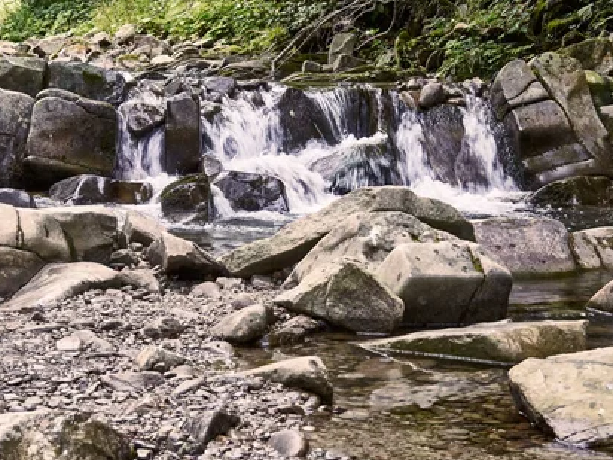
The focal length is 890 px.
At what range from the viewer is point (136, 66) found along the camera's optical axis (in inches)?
661

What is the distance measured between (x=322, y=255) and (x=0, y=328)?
214 centimetres

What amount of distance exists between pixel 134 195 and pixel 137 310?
18.3ft

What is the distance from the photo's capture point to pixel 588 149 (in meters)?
11.9

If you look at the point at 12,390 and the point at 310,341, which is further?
the point at 310,341

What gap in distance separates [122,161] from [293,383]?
27.5 ft

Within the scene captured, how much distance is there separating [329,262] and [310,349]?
973mm

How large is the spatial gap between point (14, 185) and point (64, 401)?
798cm

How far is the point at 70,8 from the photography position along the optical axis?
24347 millimetres

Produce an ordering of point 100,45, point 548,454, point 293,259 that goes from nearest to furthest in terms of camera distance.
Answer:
point 548,454 < point 293,259 < point 100,45

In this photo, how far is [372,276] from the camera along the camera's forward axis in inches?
200

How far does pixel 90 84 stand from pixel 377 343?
8893mm

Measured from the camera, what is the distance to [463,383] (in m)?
4.14

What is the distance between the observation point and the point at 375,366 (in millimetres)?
4433

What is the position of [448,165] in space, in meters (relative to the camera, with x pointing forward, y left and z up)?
(12.39, -1.97, 0.89)

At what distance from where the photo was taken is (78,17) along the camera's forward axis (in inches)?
939

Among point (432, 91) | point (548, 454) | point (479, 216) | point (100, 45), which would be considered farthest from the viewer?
point (100, 45)

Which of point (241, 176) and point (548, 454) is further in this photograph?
point (241, 176)

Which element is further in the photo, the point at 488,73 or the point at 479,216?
the point at 488,73

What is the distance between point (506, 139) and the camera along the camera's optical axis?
1244 centimetres

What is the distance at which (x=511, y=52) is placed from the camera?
14.7m

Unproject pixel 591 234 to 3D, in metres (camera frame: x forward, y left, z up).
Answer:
(7.44, -2.37, -0.04)

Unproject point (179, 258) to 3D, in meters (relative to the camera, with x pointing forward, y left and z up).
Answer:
(6.30, 0.91, -0.20)
